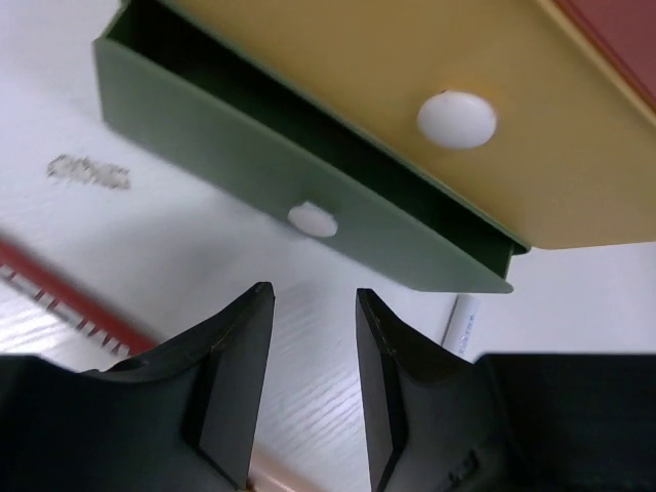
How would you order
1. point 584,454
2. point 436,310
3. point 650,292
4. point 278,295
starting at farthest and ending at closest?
1. point 650,292
2. point 436,310
3. point 278,295
4. point 584,454

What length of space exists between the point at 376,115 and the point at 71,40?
139 mm

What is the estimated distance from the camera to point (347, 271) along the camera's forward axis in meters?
0.223

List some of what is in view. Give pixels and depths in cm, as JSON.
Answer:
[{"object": "yellow drawer", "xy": [390, 104], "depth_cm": 12.4}]

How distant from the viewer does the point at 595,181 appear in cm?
12.3

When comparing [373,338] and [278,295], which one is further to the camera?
[278,295]

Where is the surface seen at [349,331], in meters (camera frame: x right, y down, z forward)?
(0.011, 0.044, 0.219)

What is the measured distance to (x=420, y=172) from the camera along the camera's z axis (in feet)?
0.503

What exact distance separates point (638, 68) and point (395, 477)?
99 mm

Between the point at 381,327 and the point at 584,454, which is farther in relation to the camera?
the point at 381,327

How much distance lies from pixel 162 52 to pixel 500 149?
0.137 metres

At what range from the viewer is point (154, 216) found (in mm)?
179

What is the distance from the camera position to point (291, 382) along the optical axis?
0.659 feet

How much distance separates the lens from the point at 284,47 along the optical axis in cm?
11.8

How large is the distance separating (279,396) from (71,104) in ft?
0.526

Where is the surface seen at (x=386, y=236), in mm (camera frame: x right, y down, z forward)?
(26, -6, 176)

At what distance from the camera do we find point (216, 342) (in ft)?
0.295

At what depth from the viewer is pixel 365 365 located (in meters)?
0.111
